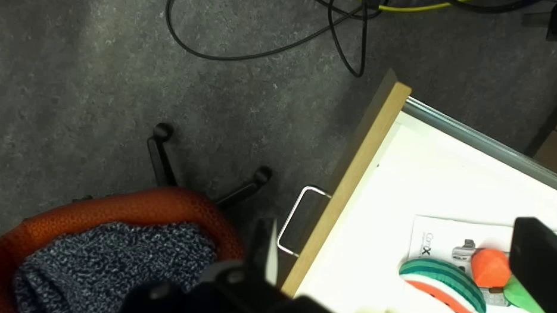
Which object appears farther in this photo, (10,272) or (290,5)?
(290,5)

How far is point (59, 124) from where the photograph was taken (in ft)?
5.07

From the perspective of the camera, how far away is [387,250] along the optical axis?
2.015ft

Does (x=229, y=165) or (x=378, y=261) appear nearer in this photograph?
(x=378, y=261)

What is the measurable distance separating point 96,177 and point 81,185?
0.08m

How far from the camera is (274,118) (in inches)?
53.32

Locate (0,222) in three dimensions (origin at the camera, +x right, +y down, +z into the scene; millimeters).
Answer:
(-1062, 255, 1739)

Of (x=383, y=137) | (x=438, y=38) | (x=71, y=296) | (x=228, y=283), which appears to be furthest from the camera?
(x=438, y=38)

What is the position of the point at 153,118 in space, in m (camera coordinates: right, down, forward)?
(-0.404, -0.121, 1.456)

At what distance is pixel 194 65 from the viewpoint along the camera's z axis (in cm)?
136.7

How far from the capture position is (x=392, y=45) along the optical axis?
3.977ft

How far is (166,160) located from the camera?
1.38m

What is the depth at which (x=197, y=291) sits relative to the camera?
0.388 feet

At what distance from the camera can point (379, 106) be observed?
46.9 cm

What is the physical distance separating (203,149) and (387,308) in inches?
36.58

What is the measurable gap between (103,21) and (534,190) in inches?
51.61

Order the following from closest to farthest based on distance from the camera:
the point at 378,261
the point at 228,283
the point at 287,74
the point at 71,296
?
the point at 228,283
the point at 378,261
the point at 71,296
the point at 287,74

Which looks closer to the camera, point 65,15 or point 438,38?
point 438,38

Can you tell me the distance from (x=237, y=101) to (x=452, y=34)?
2.123ft

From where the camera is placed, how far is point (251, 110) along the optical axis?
1364 millimetres

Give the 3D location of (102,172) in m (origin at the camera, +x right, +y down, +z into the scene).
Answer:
(-0.610, 0.057, 1.567)

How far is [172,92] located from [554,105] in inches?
44.07

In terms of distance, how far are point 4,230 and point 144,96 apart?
84.7 centimetres
